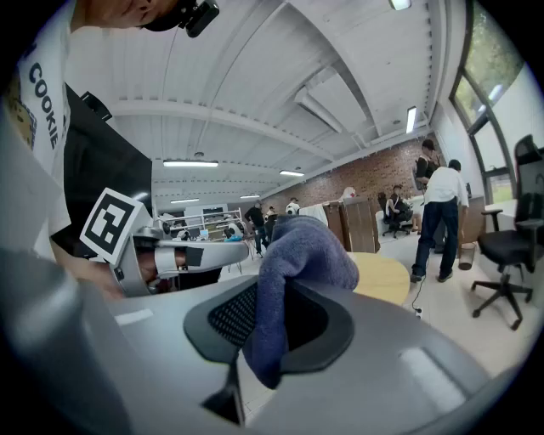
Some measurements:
**Question:** Which is nearest the camera out of point [298, 139] and the cloth seen at [294, 262]?
**Answer:** The cloth seen at [294, 262]

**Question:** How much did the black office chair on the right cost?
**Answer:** The photo can't tell me what the chair cost.

**Question:** What depth does the camera see point [300, 115] at? Answer in m.
**Answer:** 2.12m

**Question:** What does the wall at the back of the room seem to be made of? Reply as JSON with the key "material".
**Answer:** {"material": "brick"}

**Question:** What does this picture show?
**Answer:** A gripper's view of a busy indoor workspace, with a bluish-purple cloth held in front and several people in the background.

